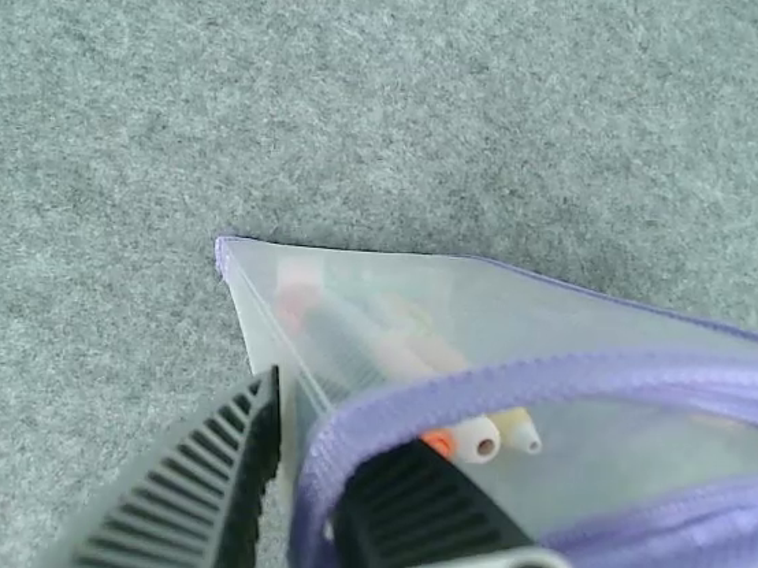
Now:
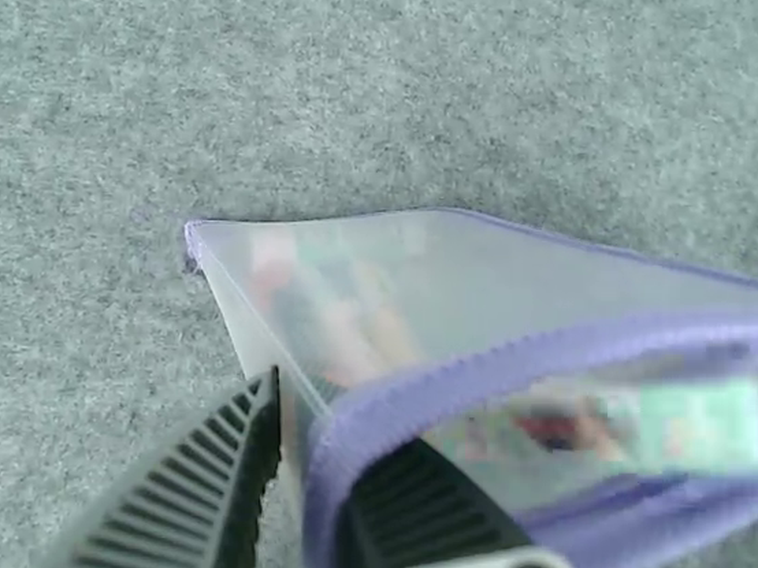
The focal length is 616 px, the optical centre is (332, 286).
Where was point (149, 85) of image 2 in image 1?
[243, 112]
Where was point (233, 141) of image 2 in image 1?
[316, 174]
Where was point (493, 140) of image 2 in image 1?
[566, 199]
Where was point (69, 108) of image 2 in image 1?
[165, 127]
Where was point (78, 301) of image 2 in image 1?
[153, 313]
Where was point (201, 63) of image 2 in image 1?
[294, 97]
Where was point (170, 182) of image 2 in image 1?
[253, 208]
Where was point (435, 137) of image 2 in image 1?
[510, 191]
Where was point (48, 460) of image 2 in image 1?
[106, 465]
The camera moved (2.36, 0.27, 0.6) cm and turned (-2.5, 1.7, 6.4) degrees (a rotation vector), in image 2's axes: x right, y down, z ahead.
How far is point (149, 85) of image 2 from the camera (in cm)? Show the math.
Same point in image 1: (243, 112)
Lens distortion: small
With the camera's turn undone = (243, 112) rotated by (2.5, -1.7, -6.4) degrees = (202, 94)
Parallax in x = 202 - 149 = 53 px
Pixels from centre = 202 - 332 = -130 px
Depth = (focal length · move right - pixels from centre · move ahead) / parallax = (616 · 2.36 - (-130) · 0.6) / 53 = (1453.76 - (-78)) / 53 = 1531.76 / 53 = 28.9 cm
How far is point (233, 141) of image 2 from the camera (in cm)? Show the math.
Same point in image 1: (316, 174)
Lens distortion: small
With the camera's turn undone = (316, 174) rotated by (2.5, -1.7, -6.4) degrees = (283, 149)
Parallax in x = 283 - 233 = 50 px
Pixels from centre = 283 - 332 = -49 px
Depth = (focal length · move right - pixels from centre · move ahead) / parallax = (616 · 2.36 - (-49) · 0.6) / 50 = (1453.76 - (-29.4)) / 50 = 1483.16 / 50 = 29.7 cm
